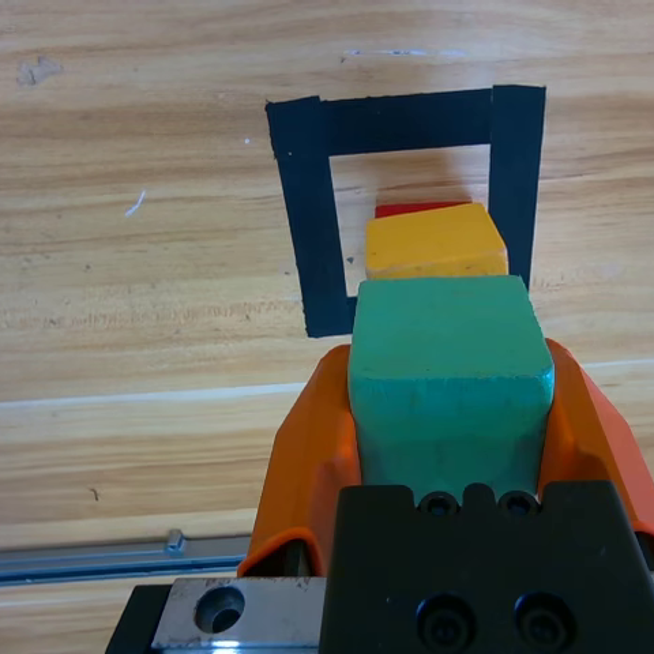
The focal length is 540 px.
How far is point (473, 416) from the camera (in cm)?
10.8
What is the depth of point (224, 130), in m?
0.198
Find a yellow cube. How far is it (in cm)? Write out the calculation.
Position in the image: (451, 241)
Edges: (366, 243), (502, 238)
Size in the image = √((502 − 366)² + (243 − 238)²) = 136 px
Physical size ≈ 4.1 cm
Depth = focal length × physical size ÷ size in the image = 540 × 4.1 ÷ 136 = 16.3 cm
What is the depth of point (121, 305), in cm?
23.7
